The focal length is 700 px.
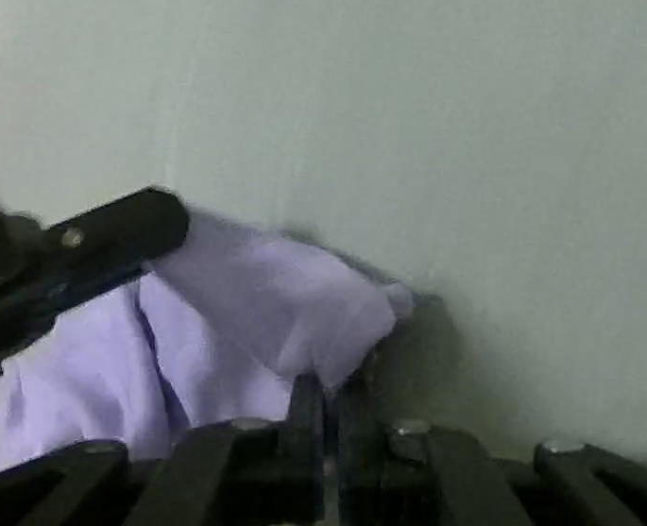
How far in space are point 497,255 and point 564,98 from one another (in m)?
0.045

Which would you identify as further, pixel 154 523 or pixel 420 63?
pixel 420 63

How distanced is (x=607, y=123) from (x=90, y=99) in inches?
13.39

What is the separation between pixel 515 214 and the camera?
177mm

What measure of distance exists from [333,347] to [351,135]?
94 millimetres

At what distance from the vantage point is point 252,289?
17.7 cm

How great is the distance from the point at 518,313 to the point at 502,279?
0.010 meters

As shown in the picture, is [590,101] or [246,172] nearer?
[590,101]

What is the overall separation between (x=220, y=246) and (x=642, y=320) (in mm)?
110

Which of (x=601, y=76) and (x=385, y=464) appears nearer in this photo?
(x=385, y=464)

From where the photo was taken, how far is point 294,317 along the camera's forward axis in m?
0.168

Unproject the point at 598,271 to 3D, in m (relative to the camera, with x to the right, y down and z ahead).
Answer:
(0.064, 0.002, 0.155)

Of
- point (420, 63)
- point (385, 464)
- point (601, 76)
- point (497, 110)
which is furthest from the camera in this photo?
point (420, 63)

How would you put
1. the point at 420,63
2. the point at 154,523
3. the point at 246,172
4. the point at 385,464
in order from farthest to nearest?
1. the point at 246,172
2. the point at 420,63
3. the point at 385,464
4. the point at 154,523

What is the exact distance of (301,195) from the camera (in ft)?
0.793

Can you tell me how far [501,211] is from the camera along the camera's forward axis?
0.180 m

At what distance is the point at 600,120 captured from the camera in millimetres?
165

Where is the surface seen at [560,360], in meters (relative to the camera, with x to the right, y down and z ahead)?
(0.055, 0.023, 0.156)

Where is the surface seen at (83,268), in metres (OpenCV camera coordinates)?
(-0.059, 0.002, 0.167)

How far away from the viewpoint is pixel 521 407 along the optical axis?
16.0 centimetres

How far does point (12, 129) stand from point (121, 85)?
0.198m

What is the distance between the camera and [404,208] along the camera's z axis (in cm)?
20.5

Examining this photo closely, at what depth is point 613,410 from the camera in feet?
0.469
